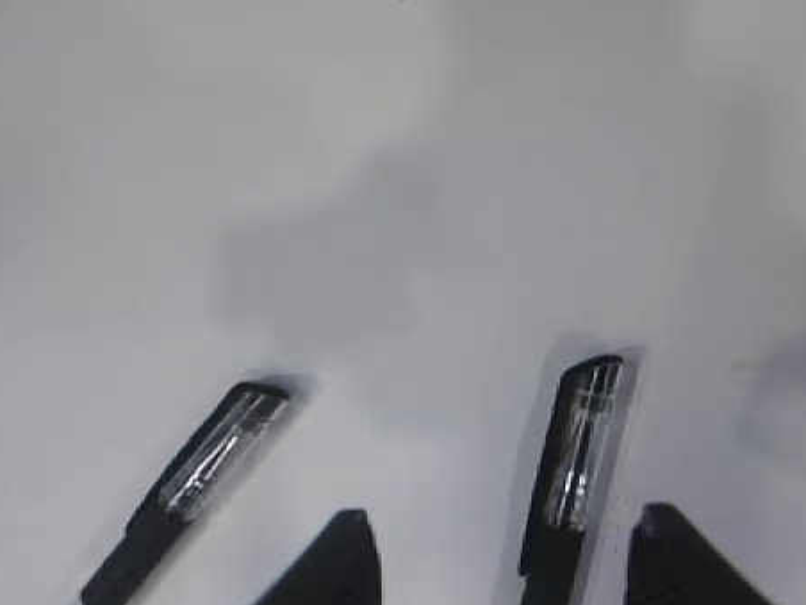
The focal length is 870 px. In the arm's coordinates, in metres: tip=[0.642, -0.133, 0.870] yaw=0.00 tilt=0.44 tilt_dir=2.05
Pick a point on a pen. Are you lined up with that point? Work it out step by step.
Pen: pixel (184, 493)
Going straight down, the gripper lands at: (560, 452)
Offset right in the image ≈ -0.087 m
Offset up in the image ≈ -0.011 m
Image right, in the arm's axes = (cos(yaw), sin(yaw)) = (cos(0.00), sin(0.00)) = (1.000, 0.000)
Image up, in the arm's axes = (-sin(yaw), cos(yaw)) = (0.000, 1.000)
Move = offset right × image right + offset up × image up = -0.087 × (1.000, 0.000) + (-0.011) × (0.000, 1.000) = (-0.087, -0.011) m
New position = tip + move = (0.642, -0.133) + (-0.087, -0.011) = (0.555, -0.144) m
Length of the move = √((-0.087)² + (-0.011)²) = 0.088 m
Lined up (within 0.02 m)? 0.088 ≥ 0.02, so no
